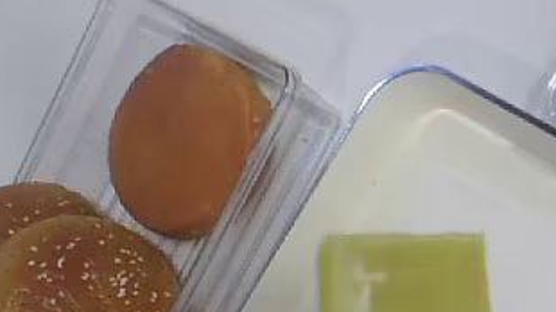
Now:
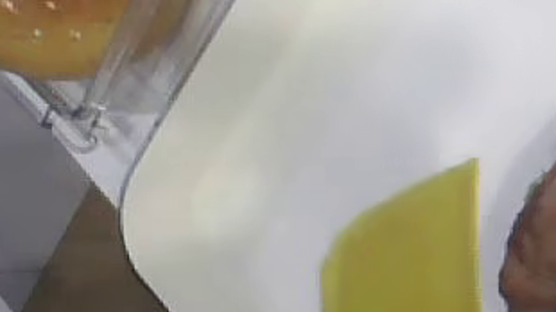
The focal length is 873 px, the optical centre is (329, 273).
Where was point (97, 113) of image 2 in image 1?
out of view
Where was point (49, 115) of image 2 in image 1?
out of view
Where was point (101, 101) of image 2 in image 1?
out of view
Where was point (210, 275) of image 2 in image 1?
out of view
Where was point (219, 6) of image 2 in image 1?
out of view
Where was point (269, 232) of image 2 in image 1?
out of view
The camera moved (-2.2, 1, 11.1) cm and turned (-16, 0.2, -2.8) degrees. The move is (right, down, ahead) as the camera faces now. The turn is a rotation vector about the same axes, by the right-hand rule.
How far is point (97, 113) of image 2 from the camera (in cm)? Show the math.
Match in image 1: out of view, so can't triangulate
Estimated depth ≈ 28.5 cm
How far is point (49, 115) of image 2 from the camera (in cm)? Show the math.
Match in image 1: out of view, so can't triangulate
Estimated depth ≈ 29.7 cm
